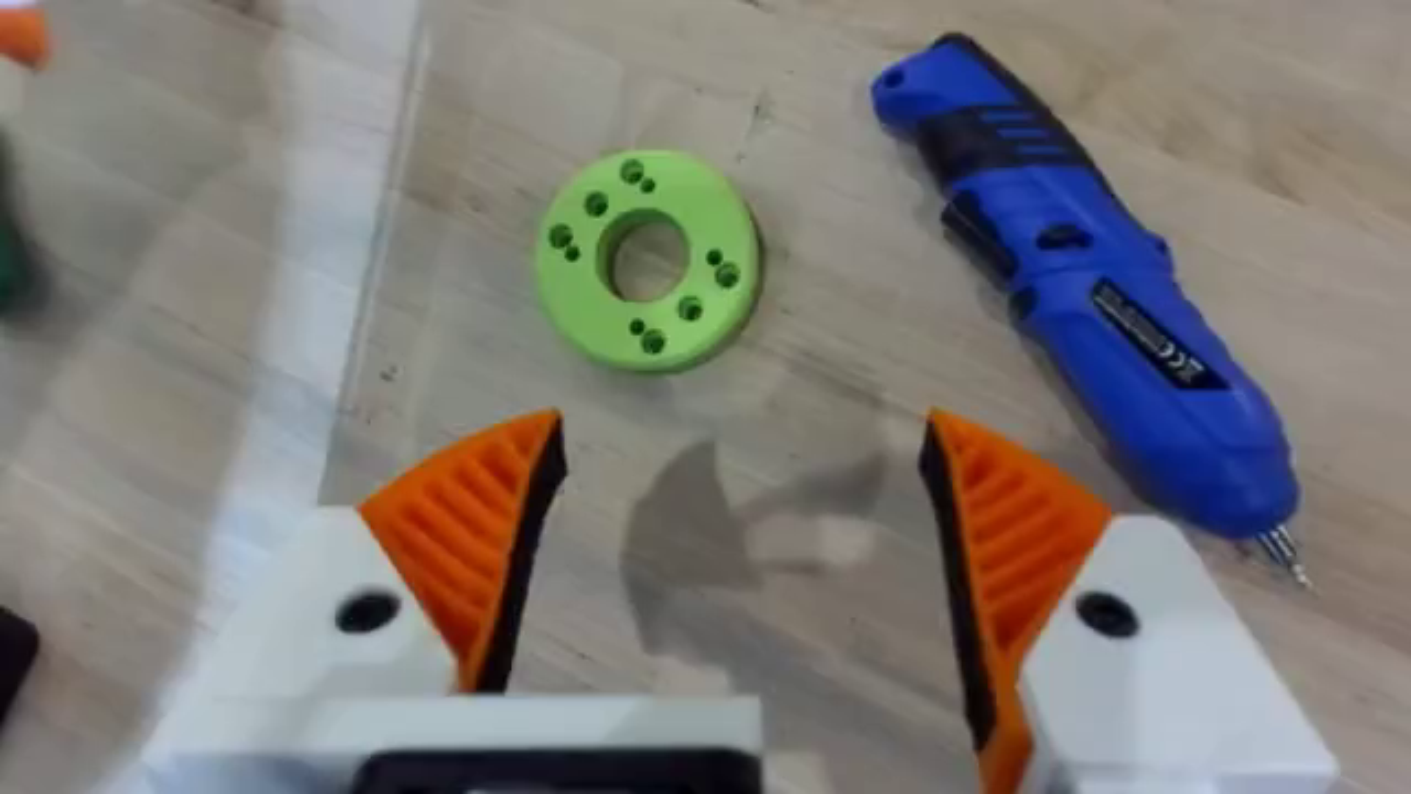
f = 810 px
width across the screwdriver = 5 cm
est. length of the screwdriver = 23 cm
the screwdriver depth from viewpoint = 27 cm
